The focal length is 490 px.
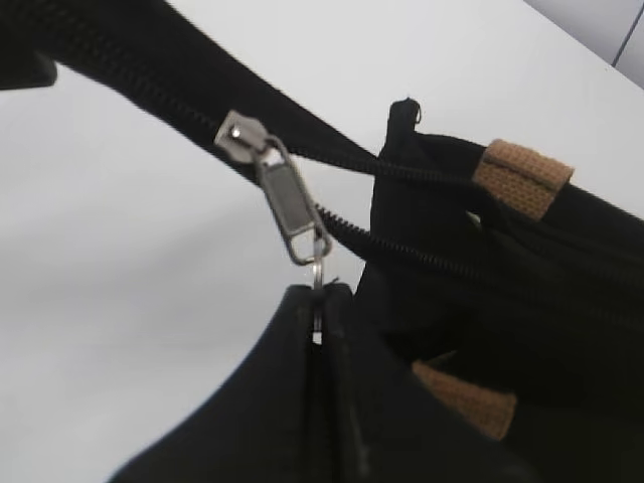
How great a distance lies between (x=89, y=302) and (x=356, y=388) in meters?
0.324

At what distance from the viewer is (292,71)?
1.528ft

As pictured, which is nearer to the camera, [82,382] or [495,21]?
[82,382]

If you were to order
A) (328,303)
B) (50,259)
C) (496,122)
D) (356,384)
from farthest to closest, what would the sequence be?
(496,122) → (50,259) → (328,303) → (356,384)

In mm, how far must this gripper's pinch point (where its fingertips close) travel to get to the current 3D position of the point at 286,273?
233

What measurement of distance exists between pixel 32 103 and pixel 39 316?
223 mm

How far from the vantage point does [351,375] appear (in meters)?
0.080

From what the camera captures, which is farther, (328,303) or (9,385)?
(9,385)

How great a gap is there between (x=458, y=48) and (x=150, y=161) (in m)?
0.300

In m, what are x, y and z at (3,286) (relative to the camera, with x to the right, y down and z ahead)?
(-0.233, 0.046, 0.362)

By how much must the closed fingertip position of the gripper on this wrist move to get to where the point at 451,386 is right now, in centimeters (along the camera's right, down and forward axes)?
(3.3, 1.5, 0.3)

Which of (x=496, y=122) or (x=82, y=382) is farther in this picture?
(x=496, y=122)

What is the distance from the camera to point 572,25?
0.491 meters

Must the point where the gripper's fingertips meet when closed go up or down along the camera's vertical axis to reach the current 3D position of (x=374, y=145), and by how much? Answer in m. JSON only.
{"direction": "up", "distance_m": 0.090}

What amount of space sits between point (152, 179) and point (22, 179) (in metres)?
0.111

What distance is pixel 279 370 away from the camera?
81 mm

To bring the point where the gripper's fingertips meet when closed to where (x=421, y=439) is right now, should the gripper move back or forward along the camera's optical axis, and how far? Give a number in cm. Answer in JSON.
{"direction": "back", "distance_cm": 5.9}

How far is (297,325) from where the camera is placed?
0.096m

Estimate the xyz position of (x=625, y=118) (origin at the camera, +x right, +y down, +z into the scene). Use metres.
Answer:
(0.250, -0.087, 0.414)

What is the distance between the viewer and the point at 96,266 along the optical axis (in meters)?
0.365

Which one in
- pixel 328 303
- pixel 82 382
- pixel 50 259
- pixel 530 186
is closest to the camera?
pixel 328 303

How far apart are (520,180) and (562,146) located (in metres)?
0.274

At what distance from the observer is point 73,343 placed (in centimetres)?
33.4

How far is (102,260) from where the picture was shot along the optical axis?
0.368 metres

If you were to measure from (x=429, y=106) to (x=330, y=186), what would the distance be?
12.1 centimetres

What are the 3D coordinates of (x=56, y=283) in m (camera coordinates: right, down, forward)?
(-0.194, 0.043, 0.360)

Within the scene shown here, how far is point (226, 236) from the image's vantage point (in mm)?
372
